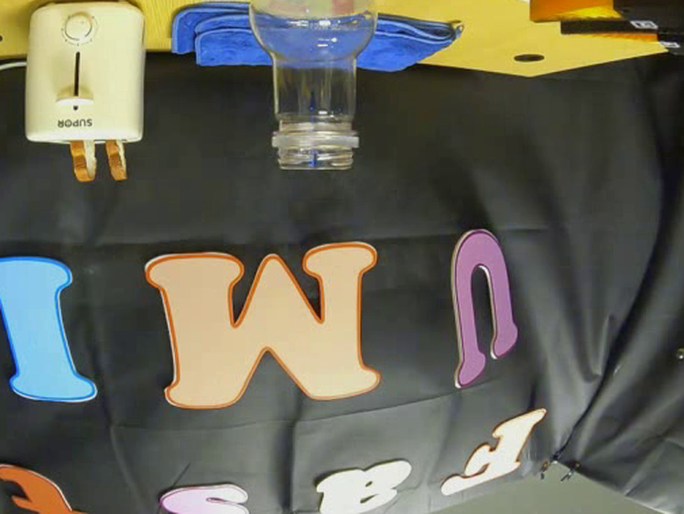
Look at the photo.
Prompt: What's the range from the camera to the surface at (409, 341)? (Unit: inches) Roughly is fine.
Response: 31

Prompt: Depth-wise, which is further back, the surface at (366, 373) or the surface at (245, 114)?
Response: surface at (366, 373)

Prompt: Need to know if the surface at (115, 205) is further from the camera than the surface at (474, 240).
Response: no

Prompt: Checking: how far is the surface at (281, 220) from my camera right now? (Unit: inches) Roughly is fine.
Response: 26

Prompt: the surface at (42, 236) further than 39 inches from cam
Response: no

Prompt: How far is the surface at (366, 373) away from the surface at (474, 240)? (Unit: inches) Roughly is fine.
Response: 13

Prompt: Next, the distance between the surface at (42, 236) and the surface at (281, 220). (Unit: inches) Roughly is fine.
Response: 15

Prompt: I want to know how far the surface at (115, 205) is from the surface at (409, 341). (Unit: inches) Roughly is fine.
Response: 22

